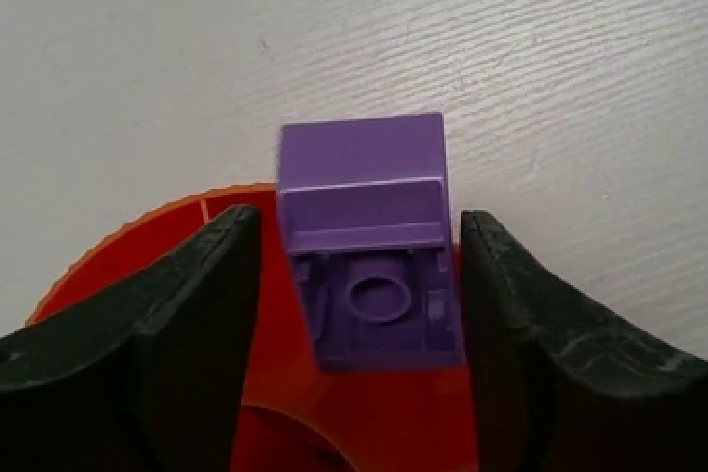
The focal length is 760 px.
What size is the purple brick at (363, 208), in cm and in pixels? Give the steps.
Real span ~ 5.2 cm
Endpoints: (356, 119), (377, 369)
Apparent span = sqrt((377 - 356)**2 + (369 - 119)**2) = 251 px
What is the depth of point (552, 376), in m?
0.070
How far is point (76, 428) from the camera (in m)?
0.065
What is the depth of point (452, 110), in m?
0.268
